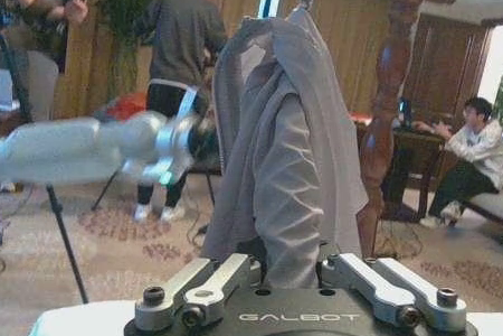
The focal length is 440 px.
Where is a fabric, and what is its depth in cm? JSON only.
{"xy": [483, 149], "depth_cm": 372.8}
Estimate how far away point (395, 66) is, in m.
1.080
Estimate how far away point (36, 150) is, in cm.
67.1
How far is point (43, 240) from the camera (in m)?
2.363
